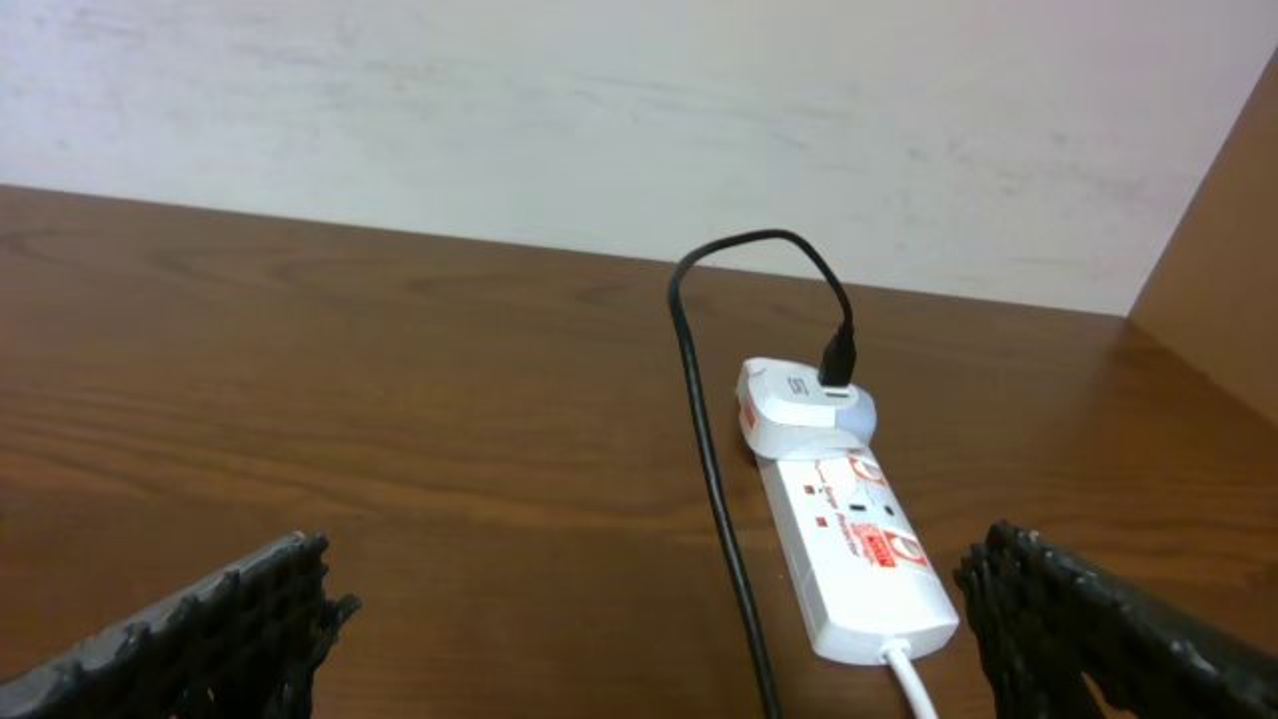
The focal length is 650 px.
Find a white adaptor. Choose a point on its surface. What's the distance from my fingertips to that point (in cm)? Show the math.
Where the fingertips would meet: pixel (631, 594), depth ≈ 9.5 cm
White adaptor: pixel (875, 606), depth ≈ 27.3 cm
Forward = object depth - fingertip depth = 27.3 - 9.5 = 17.8 cm
Right of the fingertips ≈ 10.3 cm
Down from the fingertips ≈ 7.1 cm
Total distance = √(forward² + right² + down²) = √(17.8² + 10.3² + 7.1²) = 21.8 cm
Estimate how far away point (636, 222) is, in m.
0.596
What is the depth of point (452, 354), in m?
0.435
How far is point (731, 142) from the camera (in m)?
0.561
